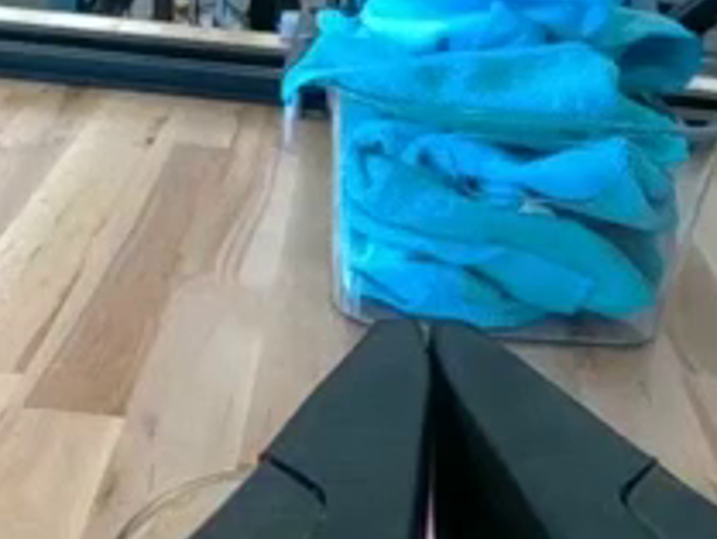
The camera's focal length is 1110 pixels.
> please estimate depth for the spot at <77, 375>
approx. 43.5 cm
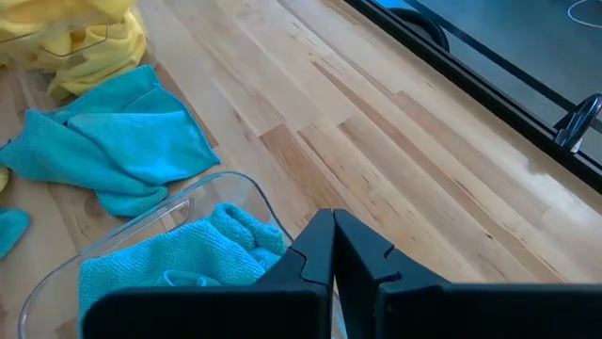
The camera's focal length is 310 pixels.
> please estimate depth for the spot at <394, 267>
approx. 6.5 cm
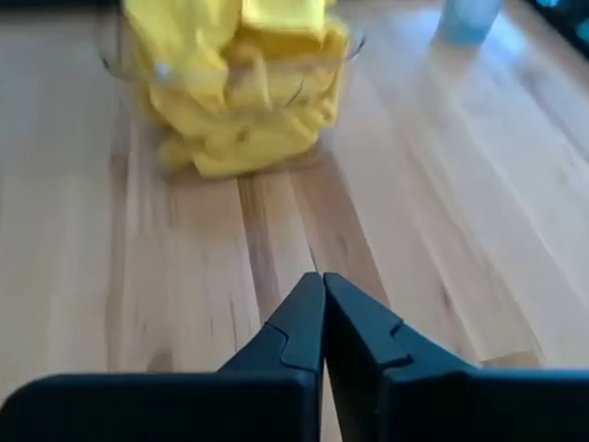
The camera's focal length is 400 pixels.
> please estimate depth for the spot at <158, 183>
approx. 32.2 cm
